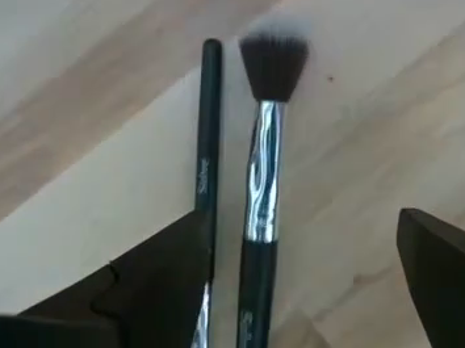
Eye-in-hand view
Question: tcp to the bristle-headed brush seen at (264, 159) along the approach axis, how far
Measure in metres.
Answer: 0.036 m

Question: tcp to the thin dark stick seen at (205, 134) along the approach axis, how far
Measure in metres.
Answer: 0.039 m

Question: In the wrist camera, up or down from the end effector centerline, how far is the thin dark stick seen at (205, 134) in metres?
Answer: Up by 0.011 m

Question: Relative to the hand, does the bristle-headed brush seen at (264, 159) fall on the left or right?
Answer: Left

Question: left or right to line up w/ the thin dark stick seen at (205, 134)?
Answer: Left

